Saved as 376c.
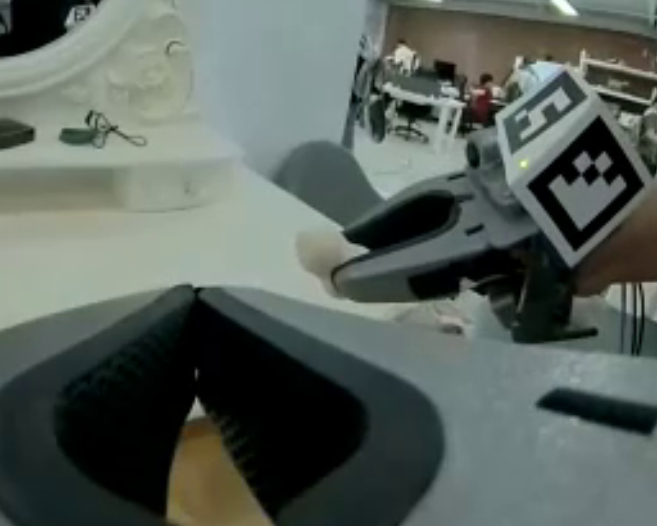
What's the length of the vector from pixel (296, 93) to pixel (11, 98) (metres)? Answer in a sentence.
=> The segment joining pixel (296, 93) and pixel (11, 98) has a length of 0.576 meters.
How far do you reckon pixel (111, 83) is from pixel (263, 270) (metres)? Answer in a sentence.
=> In the real scene, pixel (111, 83) and pixel (263, 270) are separated by 0.346 meters, point to point.
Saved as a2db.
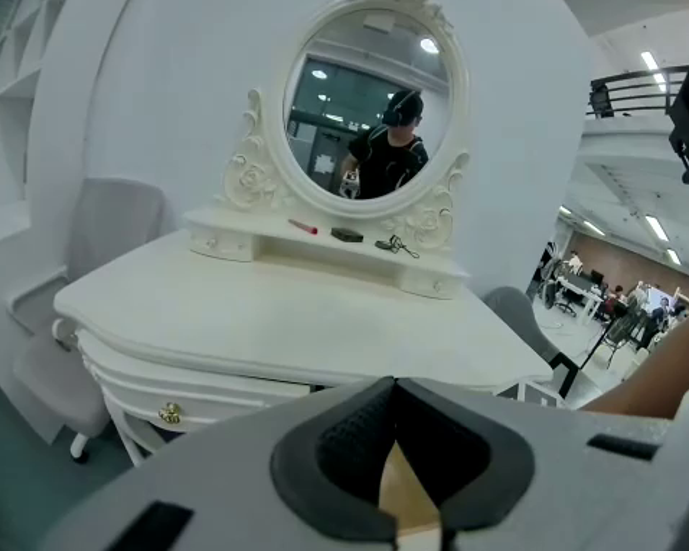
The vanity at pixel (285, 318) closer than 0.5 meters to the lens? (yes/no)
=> Yes
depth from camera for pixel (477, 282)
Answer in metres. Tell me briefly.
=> Pixel (477, 282) is at a depth of 0.694 meters.
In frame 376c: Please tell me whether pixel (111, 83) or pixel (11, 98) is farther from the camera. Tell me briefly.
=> For pixel (111, 83) versus pixel (11, 98), the deeper object is pixel (111, 83).
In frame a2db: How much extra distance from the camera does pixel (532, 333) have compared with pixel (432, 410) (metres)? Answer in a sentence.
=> How much farther pixel (532, 333) is than pixel (432, 410) from the camera: 0.607 meters.
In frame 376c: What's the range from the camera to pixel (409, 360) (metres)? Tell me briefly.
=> The camera depth at pixel (409, 360) is 0.088 meters.
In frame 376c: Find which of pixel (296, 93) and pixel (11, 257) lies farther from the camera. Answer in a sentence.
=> Looking at pixel (296, 93) and pixel (11, 257), the one further back is pixel (296, 93).
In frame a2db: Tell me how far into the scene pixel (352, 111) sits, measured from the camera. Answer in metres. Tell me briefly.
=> From the lens, pixel (352, 111) is about 0.514 meters away.
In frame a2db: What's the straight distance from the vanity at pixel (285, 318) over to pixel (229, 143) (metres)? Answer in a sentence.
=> The segment joining the vanity at pixel (285, 318) and pixel (229, 143) has a length of 0.499 meters.
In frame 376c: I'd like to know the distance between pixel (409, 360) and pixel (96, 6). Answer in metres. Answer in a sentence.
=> The actual distance between pixel (409, 360) and pixel (96, 6) is close to 0.578 meters.
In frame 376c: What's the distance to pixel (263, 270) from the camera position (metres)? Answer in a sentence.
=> The estimated depth of pixel (263, 270) from the camera is 0.494 meters.
